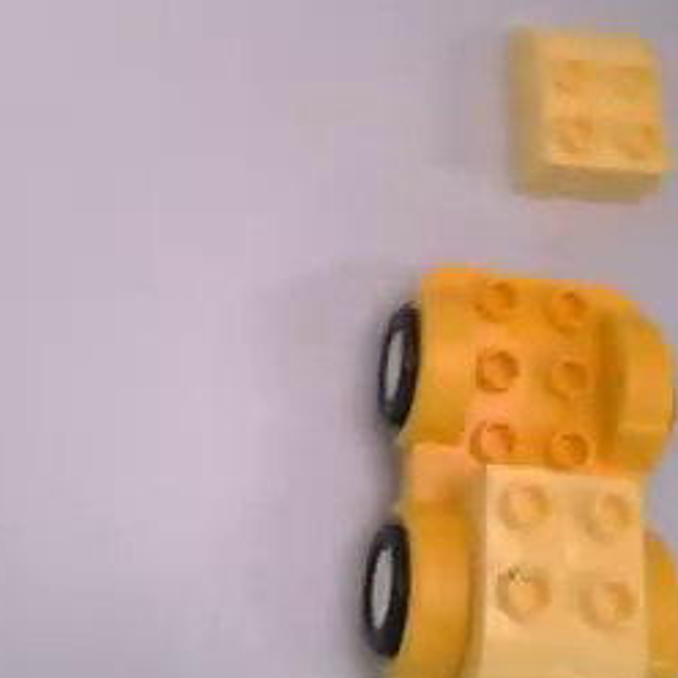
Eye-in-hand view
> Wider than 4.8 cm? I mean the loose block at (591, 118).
no
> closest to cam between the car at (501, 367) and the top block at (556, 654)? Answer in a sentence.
Weighing the car at (501, 367) against the top block at (556, 654) for camera distance, the nearer is the top block.
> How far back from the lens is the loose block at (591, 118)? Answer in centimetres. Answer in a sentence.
From where the picture was taken, the loose block at (591, 118) is about 26.2 cm away.
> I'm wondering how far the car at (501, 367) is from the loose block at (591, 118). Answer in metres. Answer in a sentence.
distance from the loose block at (591, 118) to the car at (501, 367) is roughly 0.072 m
